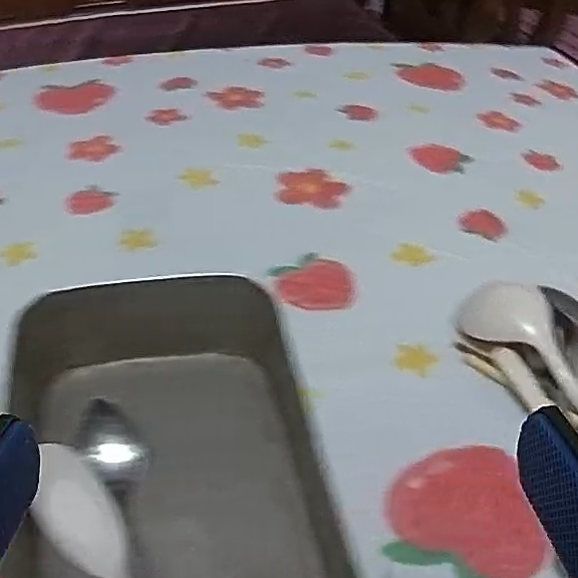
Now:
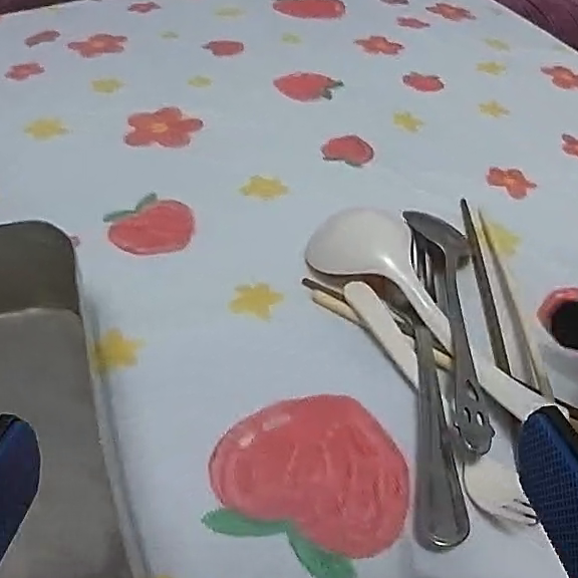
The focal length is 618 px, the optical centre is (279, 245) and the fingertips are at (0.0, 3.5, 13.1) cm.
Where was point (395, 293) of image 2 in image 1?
[536, 360]
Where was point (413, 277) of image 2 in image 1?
[552, 347]
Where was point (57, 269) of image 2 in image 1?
[257, 322]
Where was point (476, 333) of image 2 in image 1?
out of view
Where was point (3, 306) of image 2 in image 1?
[184, 348]
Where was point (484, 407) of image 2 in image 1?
out of view
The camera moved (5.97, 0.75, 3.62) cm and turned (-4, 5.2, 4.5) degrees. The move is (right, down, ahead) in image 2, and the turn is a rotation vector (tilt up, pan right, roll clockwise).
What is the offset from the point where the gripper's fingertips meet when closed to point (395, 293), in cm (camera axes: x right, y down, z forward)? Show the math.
In image 1: (536, 360)
Lens distortion: too large to triangulate
Depth ≈ 29.8 cm
Right of the camera = (x − centre x) × depth ÷ focal length = (395 − 279) × 29.8 ÷ 618 = 5.6 cm
Down from the camera = (y − centre y) × depth ÷ focal length = (293 − 245) × 29.8 ÷ 618 = 2.3 cm
Offset = (right, down, depth) − fingertips = (5.6, 2.3, 29.8) − (0.0, 3.5, 13.1) = (5.6, -1.2, 16.7) cm
Between the fingers? no
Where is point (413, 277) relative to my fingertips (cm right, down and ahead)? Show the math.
In image 1: (552, 347)
Lens distortion: too large to triangulate
Depth ≈ 28.9 cm
Right of the camera = (x − centre x) × depth ÷ focal length = (413 − 279) × 28.9 ÷ 618 = 6.3 cm
Down from the camera = (y − centre y) × depth ÷ focal length = (277 − 245) × 28.9 ÷ 618 = 1.5 cm
Offset = (right, down, depth) − fingertips = (6.3, 1.5, 28.9) − (0.0, 3.5, 13.1) = (6.3, -2.0, 15.8) cm
Between the fingers? no
